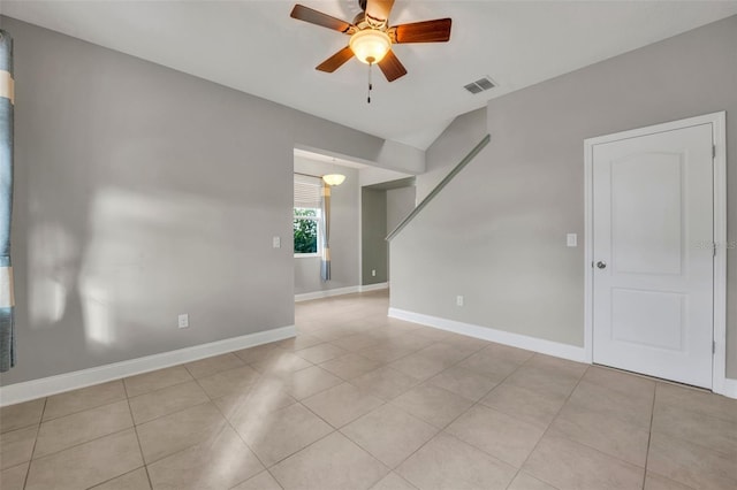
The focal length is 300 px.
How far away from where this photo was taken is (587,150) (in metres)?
2.87

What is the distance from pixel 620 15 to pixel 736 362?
2.70 m

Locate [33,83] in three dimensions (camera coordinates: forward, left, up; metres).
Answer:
(2.29, 2.54, 1.23)

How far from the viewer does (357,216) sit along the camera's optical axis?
700 centimetres

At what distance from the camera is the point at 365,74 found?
9.70 feet

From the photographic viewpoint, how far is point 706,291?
7.68ft

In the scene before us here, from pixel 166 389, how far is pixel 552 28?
13.6 ft

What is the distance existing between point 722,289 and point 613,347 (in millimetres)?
884

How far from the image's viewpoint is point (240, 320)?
10.8 feet

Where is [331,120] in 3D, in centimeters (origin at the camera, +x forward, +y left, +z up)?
(405, 50, 167)

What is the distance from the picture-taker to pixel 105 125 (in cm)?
256

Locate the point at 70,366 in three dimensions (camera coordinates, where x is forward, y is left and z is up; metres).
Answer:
(2.42, 2.38, -0.97)

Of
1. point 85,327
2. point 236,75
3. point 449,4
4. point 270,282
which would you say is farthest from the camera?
point 270,282

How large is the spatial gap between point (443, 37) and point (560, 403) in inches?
106

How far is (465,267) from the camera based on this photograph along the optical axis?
3770mm

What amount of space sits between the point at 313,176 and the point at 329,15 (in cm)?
419

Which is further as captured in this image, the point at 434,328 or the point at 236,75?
the point at 434,328

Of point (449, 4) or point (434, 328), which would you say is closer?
point (449, 4)

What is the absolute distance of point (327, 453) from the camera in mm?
1678

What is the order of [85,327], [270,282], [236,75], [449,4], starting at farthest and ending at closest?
[270,282]
[236,75]
[85,327]
[449,4]

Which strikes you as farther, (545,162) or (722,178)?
(545,162)

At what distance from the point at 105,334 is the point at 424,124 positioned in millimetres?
4281

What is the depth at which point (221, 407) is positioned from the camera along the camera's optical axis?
2145 millimetres
